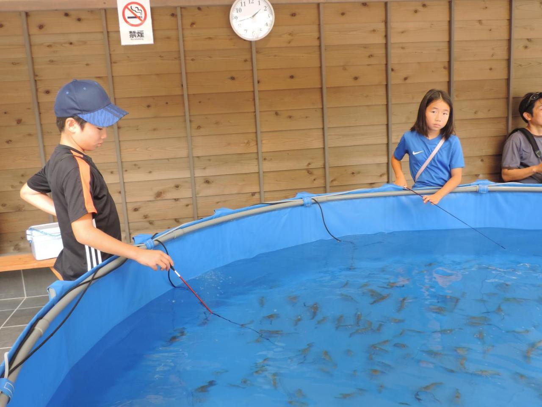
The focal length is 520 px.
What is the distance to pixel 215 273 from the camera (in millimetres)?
3502

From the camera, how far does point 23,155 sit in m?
5.30

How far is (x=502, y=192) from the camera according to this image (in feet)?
14.0

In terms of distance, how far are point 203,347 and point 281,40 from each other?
12.9ft

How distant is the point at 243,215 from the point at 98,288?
1.43 meters

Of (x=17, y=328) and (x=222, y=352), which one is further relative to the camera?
(x=17, y=328)

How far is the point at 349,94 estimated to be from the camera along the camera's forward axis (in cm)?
580

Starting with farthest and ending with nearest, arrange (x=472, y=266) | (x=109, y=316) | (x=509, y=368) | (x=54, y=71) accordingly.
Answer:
(x=54, y=71), (x=472, y=266), (x=109, y=316), (x=509, y=368)

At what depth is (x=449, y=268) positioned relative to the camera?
3436 millimetres

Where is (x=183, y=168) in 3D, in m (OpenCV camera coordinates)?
(-0.95, -0.39, 5.63)

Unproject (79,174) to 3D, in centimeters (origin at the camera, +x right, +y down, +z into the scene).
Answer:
(-84, -13, 225)

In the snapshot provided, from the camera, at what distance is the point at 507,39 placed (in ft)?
19.7

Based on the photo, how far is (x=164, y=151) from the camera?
18.2 feet

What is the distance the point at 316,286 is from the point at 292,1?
3486mm

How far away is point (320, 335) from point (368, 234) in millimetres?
1862

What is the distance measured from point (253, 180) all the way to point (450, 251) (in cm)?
259

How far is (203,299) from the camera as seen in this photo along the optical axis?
3.08 m

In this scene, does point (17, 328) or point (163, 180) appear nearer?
point (17, 328)

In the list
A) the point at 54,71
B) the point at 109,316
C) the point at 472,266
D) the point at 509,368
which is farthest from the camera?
the point at 54,71

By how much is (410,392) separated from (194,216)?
4.00 meters

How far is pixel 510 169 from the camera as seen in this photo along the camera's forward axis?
18.2 ft

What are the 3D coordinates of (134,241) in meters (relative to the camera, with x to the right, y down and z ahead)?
(-0.81, 0.22, 3.05)
